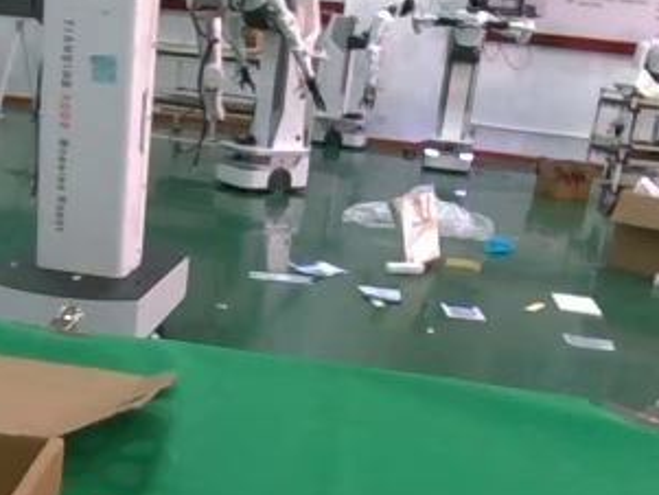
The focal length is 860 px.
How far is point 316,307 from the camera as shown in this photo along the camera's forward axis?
3498 mm

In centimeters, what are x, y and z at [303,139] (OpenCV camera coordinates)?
(-19.0, -72.4, 594.3)

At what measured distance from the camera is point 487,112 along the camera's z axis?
694.3 cm

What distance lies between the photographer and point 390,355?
10.118 feet

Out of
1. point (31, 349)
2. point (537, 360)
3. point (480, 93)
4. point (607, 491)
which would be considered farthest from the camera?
point (480, 93)

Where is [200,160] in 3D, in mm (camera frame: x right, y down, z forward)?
(-915, -601, 6078)

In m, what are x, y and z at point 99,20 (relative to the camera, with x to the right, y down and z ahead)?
(-0.655, -0.641, 2.458)

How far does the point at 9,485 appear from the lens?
47.0 cm

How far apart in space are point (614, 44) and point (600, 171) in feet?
3.262

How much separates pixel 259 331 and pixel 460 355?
742 millimetres

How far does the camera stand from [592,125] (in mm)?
6890

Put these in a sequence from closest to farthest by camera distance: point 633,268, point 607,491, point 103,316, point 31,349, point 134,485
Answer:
1. point 134,485
2. point 607,491
3. point 31,349
4. point 103,316
5. point 633,268

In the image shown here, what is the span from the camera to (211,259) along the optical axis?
3.992 meters

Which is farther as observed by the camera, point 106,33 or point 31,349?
point 106,33

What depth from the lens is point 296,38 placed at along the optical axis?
5.617 m

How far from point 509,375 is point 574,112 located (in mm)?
4261

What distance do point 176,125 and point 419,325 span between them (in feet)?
10.505

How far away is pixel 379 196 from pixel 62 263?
356.1 cm

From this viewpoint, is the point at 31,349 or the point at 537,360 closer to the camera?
the point at 31,349

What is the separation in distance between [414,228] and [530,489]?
3.872 m

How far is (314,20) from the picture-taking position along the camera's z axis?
589.2cm

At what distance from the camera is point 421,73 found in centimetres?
692.4

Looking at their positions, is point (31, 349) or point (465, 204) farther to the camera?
point (465, 204)
